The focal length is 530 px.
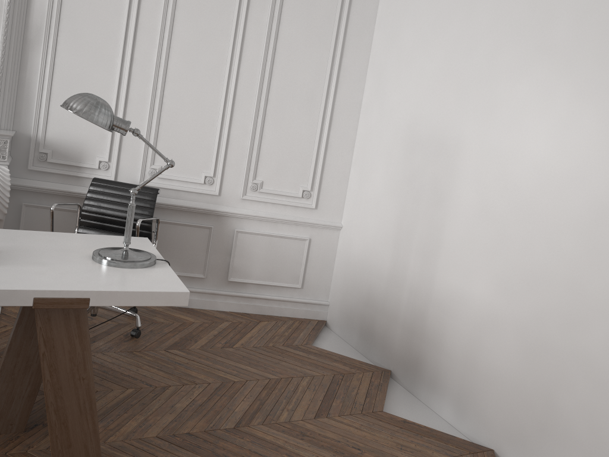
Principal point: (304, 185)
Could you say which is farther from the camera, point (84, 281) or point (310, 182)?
point (310, 182)

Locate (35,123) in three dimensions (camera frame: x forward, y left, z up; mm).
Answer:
(3684, 1882, 437)

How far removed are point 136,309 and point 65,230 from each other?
2.56 ft

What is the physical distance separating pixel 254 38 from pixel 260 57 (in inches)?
5.6

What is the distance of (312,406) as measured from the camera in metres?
2.82

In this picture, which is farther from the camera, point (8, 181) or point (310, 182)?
point (310, 182)

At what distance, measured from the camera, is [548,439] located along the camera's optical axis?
7.95 ft

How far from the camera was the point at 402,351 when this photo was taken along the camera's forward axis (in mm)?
3385

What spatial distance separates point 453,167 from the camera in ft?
10.4

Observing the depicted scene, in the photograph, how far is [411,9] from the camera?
145 inches

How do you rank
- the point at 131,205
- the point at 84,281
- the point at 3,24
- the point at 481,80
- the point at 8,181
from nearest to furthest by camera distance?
the point at 84,281, the point at 131,205, the point at 481,80, the point at 8,181, the point at 3,24

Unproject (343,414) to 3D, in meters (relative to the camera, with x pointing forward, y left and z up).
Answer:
(2.79, -0.21, -1.21)

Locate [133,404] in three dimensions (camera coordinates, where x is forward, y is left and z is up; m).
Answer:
(2.56, 0.83, -1.06)

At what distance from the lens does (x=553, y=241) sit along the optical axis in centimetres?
251

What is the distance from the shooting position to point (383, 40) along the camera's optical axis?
3950 mm

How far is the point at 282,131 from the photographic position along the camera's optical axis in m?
4.03

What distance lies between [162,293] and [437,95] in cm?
218

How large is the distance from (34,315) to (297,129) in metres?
2.37

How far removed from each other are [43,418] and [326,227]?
7.79 ft

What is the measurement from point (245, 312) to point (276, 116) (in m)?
1.54

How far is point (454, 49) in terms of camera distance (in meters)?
3.26

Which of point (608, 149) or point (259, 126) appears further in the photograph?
point (259, 126)

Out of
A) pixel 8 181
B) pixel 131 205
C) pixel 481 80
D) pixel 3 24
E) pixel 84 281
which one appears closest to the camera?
pixel 84 281
